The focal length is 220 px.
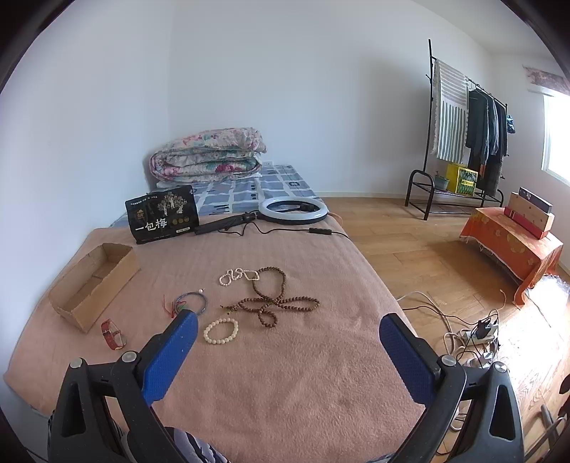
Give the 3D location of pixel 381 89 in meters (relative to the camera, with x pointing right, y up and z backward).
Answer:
(0.855, 1.431, -1.472)

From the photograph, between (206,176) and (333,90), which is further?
(333,90)

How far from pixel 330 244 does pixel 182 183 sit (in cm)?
108.7

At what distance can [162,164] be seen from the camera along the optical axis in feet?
3.790

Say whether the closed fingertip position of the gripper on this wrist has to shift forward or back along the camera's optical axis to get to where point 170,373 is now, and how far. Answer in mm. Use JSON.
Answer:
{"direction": "back", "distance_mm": 54}

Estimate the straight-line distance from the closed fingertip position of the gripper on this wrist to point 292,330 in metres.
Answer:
0.256

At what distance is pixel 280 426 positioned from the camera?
0.216 m

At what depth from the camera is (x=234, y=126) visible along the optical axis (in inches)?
60.39

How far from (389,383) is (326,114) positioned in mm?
1877

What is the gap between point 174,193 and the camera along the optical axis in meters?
0.609

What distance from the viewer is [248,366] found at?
298 mm

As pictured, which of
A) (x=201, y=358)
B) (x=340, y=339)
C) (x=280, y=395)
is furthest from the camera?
(x=340, y=339)

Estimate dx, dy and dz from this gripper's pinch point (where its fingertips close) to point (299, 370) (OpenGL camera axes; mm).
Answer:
(17, -150, -164)

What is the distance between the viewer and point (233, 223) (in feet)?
2.302

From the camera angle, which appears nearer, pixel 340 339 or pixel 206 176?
pixel 340 339

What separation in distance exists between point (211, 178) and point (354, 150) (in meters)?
1.269

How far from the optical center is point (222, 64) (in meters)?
1.229

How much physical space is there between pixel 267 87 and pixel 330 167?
899 mm

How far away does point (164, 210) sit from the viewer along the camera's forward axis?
612mm

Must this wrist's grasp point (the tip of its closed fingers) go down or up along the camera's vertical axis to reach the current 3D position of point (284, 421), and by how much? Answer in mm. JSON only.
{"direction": "down", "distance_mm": 194}

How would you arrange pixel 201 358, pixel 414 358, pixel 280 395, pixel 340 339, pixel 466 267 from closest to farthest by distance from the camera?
pixel 414 358
pixel 280 395
pixel 201 358
pixel 340 339
pixel 466 267

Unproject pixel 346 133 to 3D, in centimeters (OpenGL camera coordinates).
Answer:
(52.5, 99.5, -168.4)

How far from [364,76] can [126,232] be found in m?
2.077

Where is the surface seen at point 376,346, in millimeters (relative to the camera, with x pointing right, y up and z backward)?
(151, -168, -320)

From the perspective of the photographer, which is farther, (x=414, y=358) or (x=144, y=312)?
(x=144, y=312)

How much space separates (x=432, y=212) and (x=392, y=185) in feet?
1.658

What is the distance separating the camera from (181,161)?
1.177 meters
